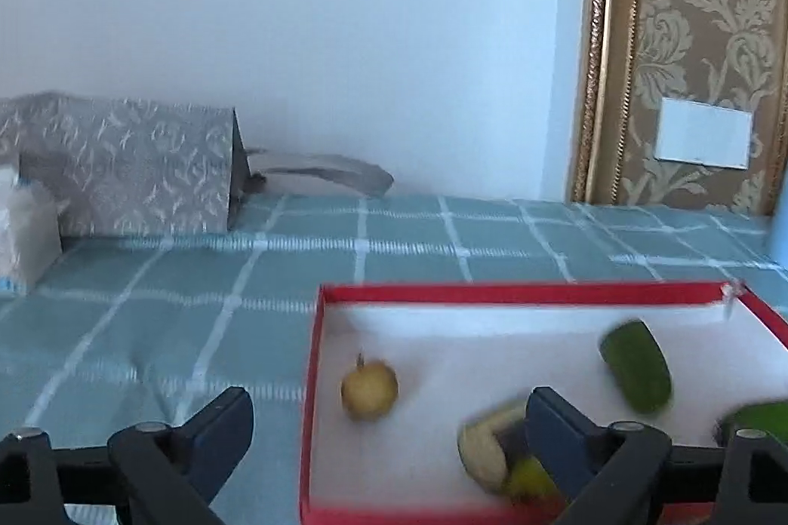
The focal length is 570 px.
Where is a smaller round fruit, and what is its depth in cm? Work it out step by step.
Location: (368, 391)
Edge pixels: (351, 417), (386, 364)
Size in pixels = sqrt((386 - 351)**2 + (417 - 364)**2) = 64 px
Physical size ~ 3.3 cm
Distance from the camera = focal length * physical size / size in pixels = 570 * 3.3 / 64 = 29.4 cm
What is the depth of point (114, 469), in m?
0.08
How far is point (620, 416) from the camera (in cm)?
29.0
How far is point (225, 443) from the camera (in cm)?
11.5
